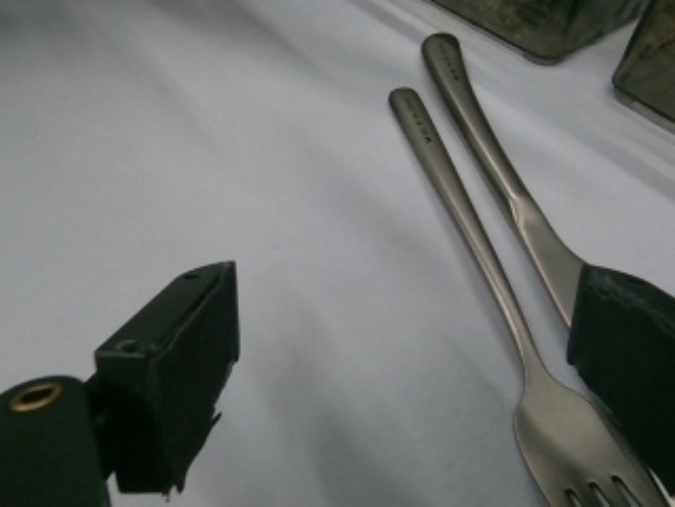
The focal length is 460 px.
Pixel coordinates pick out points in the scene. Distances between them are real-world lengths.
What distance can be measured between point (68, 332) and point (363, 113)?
13.2cm

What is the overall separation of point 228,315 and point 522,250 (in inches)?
3.83

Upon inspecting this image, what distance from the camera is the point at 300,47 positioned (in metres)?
0.22

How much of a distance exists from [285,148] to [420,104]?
0.06 meters

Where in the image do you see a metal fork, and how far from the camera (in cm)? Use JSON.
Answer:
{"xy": [543, 412], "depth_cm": 11.2}

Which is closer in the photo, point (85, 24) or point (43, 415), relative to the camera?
point (43, 415)

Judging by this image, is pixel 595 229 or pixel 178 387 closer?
pixel 178 387

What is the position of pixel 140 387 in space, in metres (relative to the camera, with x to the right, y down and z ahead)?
(-0.026, 0.018, 0.062)

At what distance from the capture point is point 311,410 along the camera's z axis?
12.0 cm

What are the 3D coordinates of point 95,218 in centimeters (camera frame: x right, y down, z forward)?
(-8.6, -1.2, 16.7)

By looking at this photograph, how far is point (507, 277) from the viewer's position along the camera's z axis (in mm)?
136

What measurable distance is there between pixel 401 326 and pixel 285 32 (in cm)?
17.0

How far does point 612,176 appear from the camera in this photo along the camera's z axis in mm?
158

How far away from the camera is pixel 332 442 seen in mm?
115

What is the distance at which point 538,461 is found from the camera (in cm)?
10.6

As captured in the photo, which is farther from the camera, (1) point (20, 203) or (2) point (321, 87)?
(2) point (321, 87)

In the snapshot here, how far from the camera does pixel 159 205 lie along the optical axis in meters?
0.17

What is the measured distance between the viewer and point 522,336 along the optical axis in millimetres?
125
